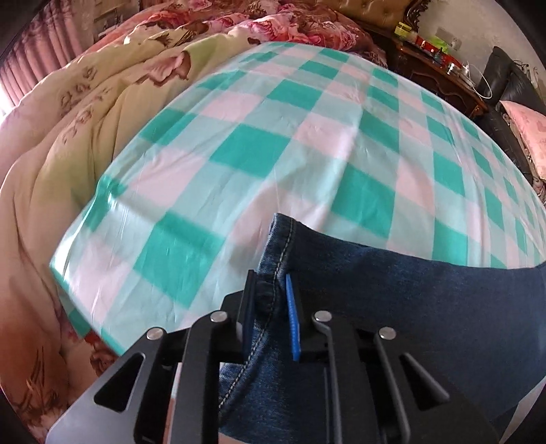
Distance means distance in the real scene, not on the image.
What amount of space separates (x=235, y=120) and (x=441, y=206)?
24.4 cm

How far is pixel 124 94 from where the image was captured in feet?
0.779

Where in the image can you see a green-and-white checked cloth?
[307,143]

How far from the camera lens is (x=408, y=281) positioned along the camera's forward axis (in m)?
0.134

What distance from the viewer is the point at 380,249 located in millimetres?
147

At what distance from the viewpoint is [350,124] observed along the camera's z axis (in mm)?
208

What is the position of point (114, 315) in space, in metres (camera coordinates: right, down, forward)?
(-0.121, 0.069, 0.113)

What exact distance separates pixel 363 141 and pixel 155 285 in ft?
0.773

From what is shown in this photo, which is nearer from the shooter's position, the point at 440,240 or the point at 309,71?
the point at 440,240

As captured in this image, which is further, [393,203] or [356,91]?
[356,91]

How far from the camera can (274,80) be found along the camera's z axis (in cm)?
23.9

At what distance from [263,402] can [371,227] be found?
15.1cm

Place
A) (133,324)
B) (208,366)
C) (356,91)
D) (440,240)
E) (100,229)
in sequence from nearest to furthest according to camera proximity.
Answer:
1. (208,366)
2. (133,324)
3. (100,229)
4. (440,240)
5. (356,91)

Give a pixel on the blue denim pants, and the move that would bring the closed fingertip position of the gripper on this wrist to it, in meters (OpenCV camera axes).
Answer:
(427, 307), offset (0.125, 0.033, -0.006)

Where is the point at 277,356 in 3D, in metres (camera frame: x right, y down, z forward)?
(0.003, 0.077, 0.104)

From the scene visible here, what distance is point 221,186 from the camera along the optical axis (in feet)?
0.531

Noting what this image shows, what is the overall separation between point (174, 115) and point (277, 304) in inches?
8.99

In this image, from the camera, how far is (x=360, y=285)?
0.131m

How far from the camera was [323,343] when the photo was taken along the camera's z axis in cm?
6.7
